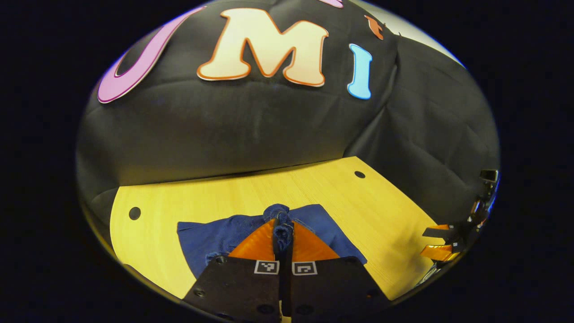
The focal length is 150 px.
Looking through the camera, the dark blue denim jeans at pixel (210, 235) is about 246 millimetres away.
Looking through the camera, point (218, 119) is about 291 millimetres away.
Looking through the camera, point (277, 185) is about 446 millimetres away.
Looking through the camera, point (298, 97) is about 347 millimetres away.
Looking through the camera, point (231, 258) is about 66 millimetres away.
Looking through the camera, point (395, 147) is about 584 millimetres away.
